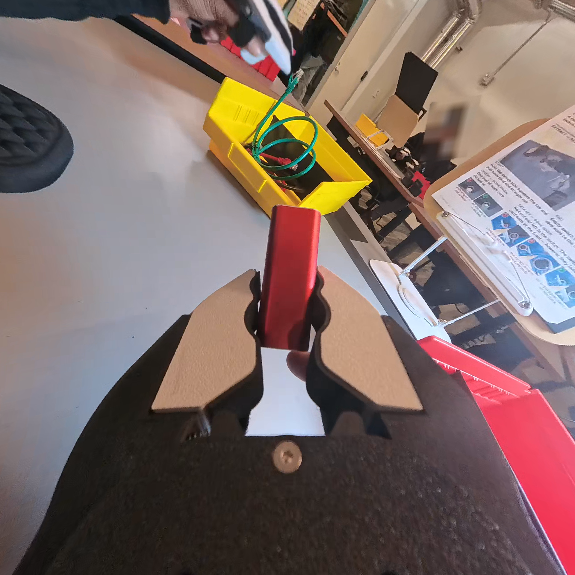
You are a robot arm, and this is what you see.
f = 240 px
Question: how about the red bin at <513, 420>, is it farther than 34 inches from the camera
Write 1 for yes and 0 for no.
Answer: 0

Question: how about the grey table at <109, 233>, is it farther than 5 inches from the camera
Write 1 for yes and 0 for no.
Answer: 1

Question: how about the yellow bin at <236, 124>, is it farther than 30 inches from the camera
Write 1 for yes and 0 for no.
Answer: 0

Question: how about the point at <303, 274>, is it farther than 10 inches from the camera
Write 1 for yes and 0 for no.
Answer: 0

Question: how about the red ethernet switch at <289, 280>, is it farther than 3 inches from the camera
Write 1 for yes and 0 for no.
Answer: 1

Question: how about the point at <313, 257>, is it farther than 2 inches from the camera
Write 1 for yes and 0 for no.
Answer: 1

